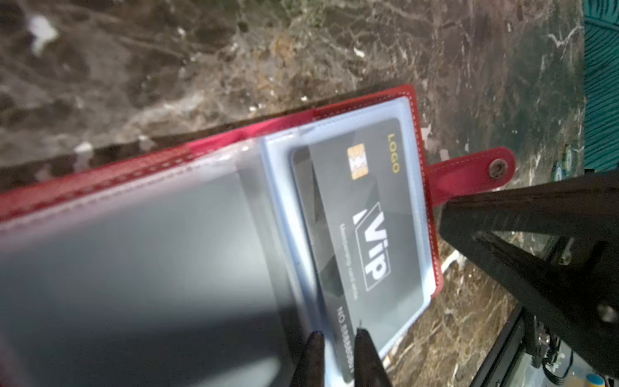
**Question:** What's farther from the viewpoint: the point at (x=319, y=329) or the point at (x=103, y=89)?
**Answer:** the point at (x=319, y=329)

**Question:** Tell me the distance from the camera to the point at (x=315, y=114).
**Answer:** roughly 9.9 cm

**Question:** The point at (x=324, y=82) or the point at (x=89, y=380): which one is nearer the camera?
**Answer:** the point at (x=89, y=380)

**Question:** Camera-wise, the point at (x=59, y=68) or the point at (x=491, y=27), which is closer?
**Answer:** the point at (x=59, y=68)

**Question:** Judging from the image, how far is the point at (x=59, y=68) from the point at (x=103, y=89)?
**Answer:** roughly 0.8 cm

